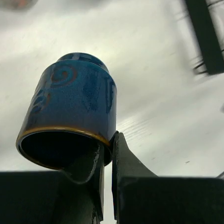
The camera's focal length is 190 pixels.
* **closer: the spot at (212, 3) or the dark blue cup at pixel (73, 108):** the dark blue cup at pixel (73, 108)
* **closer: the spot at (28, 50) or the spot at (172, 169):** the spot at (28, 50)
* **closer: the spot at (222, 110) or the spot at (120, 114):** the spot at (120, 114)
